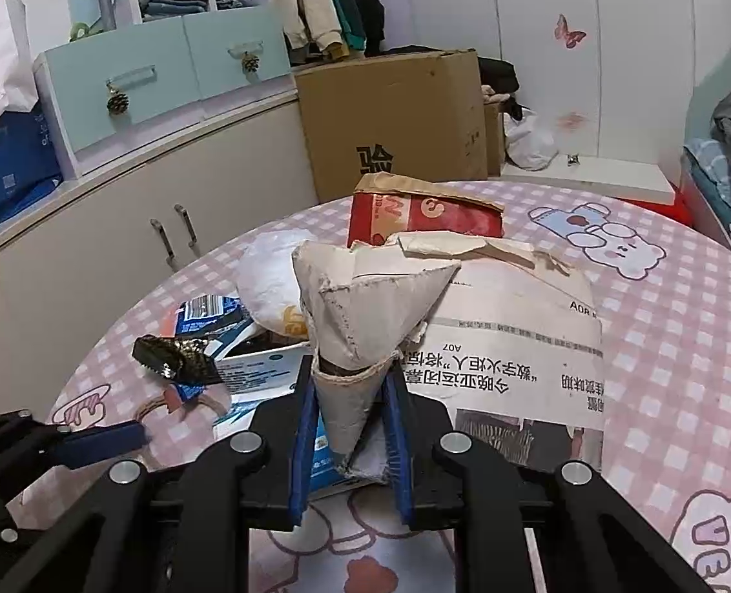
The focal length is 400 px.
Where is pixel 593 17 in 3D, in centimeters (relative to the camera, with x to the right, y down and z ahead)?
(85.2, -99.0, 100.6)

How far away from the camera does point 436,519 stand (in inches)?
2.61

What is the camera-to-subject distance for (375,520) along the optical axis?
0.150 metres

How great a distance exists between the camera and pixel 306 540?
0.476ft

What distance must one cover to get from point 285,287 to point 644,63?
5.197 ft

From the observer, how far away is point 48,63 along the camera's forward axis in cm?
49.5

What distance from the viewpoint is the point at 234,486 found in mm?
66

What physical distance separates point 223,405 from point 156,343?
0.190 feet

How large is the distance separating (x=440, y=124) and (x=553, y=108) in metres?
0.757

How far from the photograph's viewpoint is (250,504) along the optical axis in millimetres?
65

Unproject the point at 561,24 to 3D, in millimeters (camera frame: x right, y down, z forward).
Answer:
(741, -984, 1084)

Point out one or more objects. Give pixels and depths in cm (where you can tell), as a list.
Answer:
- cardboard box [394, 115]: 91.8 cm
- newspaper [524, 354]: 14.4 cm
- grey-brown paper bag [369, 296]

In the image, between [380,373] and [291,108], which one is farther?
[291,108]

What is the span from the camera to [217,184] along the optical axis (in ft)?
2.829

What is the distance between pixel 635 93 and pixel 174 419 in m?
1.658

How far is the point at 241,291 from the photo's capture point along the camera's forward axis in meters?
0.209

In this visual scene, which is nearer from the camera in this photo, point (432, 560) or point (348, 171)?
point (432, 560)

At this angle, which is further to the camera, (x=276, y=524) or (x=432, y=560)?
(x=432, y=560)
